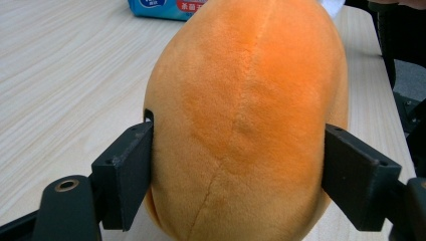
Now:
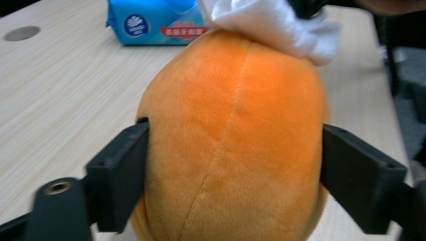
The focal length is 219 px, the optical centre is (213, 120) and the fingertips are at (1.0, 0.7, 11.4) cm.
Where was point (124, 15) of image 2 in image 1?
out of view
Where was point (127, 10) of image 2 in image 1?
out of view
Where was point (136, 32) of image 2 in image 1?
[150, 3]
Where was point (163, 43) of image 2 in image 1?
[177, 18]
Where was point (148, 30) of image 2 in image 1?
[163, 2]
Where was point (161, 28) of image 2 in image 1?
[177, 1]
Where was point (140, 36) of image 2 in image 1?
[154, 7]
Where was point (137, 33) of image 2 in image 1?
[151, 4]
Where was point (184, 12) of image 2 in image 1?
out of view
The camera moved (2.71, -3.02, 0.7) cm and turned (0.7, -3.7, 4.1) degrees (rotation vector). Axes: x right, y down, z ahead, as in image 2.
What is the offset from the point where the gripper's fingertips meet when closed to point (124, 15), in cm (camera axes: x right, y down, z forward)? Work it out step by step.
Match in image 1: out of view, so can't triangulate
Depth ~ 27.0 cm
Right of the camera ~ -11.1 cm
Down from the camera ~ -13.1 cm
From the fingertips = (right, down, depth) - fingertips = (-11.1, -13.1, 27.0) - (1.0, 0.7, 11.4) = (-12.1, -13.8, 15.6) cm
Between the fingers? no
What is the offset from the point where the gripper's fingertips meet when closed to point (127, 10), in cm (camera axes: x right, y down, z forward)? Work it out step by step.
Match in image 1: out of view, so can't triangulate
Depth ~ 26.6 cm
Right of the camera ~ -10.6 cm
Down from the camera ~ -13.5 cm
From the fingertips = (right, down, depth) - fingertips = (-10.6, -13.5, 26.6) - (1.0, 0.7, 11.4) = (-11.6, -14.2, 15.2) cm
Between the fingers? no
